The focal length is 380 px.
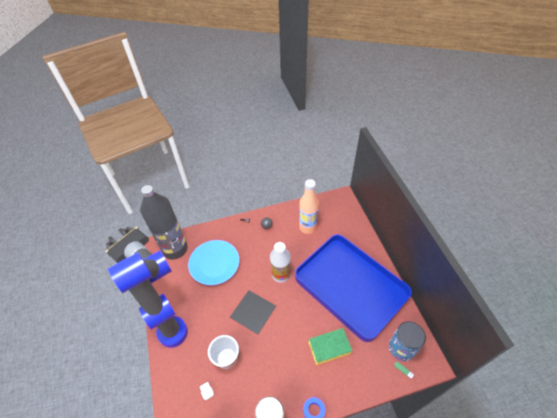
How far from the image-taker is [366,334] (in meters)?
1.082

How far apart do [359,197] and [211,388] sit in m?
0.805

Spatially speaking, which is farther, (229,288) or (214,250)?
(214,250)

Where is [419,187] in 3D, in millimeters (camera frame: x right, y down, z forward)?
(887, -135, 2370)

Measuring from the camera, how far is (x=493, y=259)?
204.7cm

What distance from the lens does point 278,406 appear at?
2.854ft

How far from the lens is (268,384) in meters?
1.012

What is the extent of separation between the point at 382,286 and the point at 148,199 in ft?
2.456

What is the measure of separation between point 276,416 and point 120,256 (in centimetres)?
56.9

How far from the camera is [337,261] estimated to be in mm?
1230

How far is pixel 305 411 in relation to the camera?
953 mm

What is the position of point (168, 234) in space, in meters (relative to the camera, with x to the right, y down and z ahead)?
(-0.337, 0.079, 1.148)

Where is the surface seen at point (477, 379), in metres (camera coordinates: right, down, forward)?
(0.891, 0.762, 1.682)

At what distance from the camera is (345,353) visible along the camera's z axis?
3.379 ft

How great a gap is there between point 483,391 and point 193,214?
1737 millimetres

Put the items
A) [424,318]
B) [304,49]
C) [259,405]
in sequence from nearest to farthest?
[259,405] < [424,318] < [304,49]

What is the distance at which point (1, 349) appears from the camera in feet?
5.998

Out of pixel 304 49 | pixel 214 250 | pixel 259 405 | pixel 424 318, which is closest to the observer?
pixel 259 405

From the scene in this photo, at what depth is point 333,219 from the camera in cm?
133.9

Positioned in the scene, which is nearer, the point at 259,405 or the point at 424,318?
the point at 259,405

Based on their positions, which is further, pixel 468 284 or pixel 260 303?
pixel 260 303

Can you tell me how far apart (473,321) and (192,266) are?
0.816 metres

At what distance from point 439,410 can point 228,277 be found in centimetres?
115.1
